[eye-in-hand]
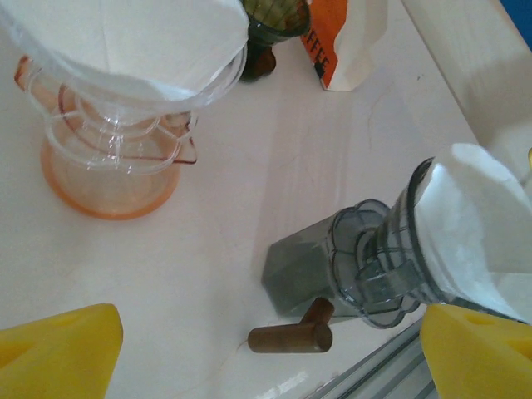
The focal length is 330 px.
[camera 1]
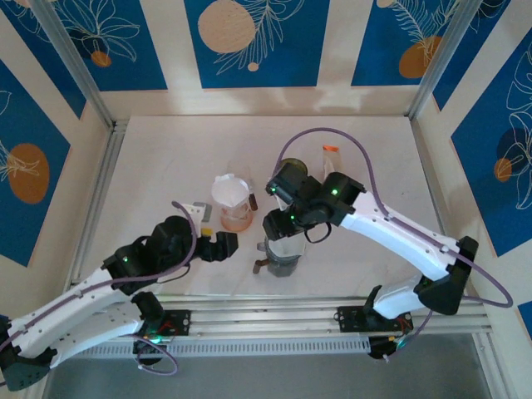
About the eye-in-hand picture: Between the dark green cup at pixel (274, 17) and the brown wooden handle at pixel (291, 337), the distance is 34.2 cm.
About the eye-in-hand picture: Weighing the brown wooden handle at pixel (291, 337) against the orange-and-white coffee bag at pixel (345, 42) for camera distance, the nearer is the brown wooden handle.
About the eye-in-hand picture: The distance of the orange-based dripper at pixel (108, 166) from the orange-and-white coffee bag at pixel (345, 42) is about 33.8 cm.
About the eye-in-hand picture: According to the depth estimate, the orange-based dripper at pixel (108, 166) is 19.3 cm from the camera.
